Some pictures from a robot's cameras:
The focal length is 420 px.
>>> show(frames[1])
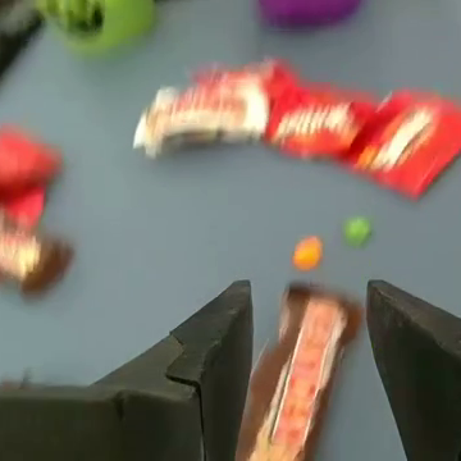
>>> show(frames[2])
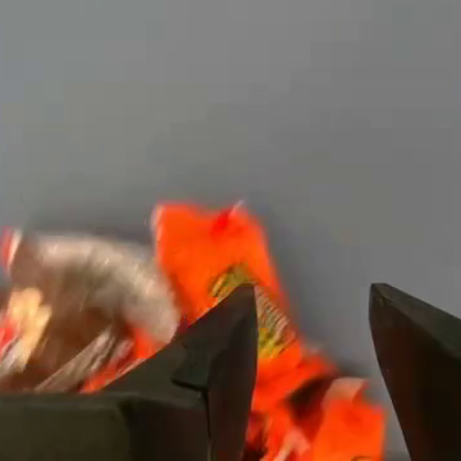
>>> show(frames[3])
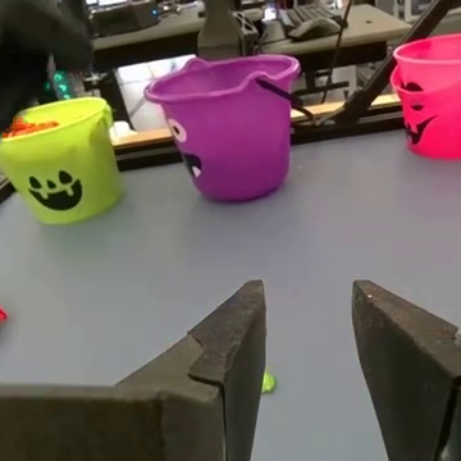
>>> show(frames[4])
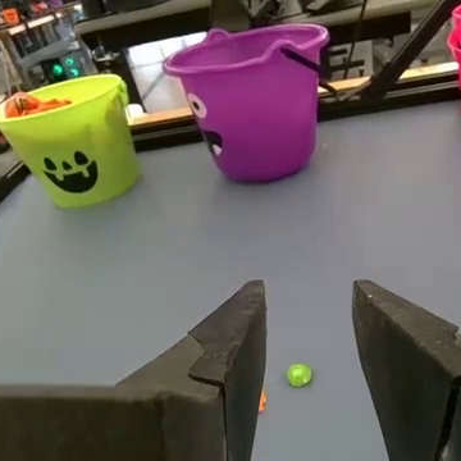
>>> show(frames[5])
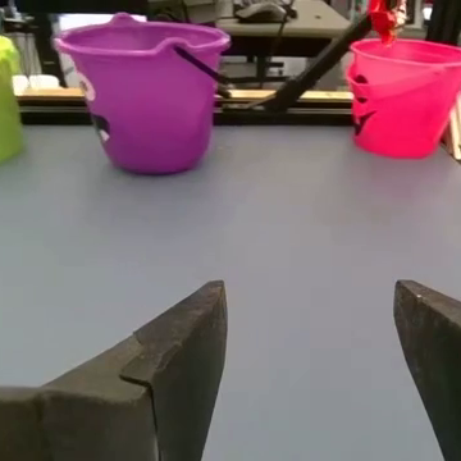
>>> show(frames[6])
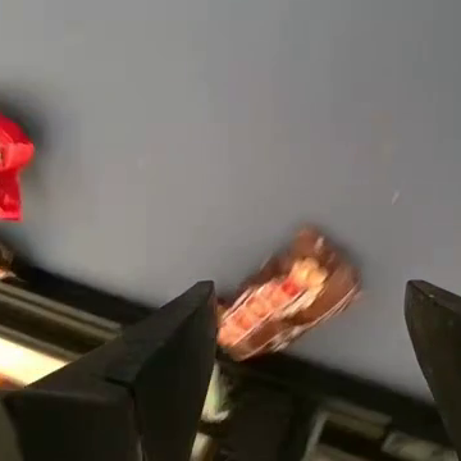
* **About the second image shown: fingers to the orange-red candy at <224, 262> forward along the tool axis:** 0.8 inches
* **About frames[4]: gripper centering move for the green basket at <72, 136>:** Left by 8.6 inches; up by 0.2 inches
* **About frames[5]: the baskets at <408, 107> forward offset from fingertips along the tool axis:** 15.7 inches
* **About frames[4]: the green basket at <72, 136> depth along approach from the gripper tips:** 13.4 inches
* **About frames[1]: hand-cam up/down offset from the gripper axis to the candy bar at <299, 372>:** Down by 2.2 inches
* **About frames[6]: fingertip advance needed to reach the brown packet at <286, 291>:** 2.8 inches
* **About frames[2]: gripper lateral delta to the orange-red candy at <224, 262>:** Left by 1.0 inches
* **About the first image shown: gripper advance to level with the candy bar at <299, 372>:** 1.8 inches
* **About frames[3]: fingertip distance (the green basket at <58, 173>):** 17.3 inches
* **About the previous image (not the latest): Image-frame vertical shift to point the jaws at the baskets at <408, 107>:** Up
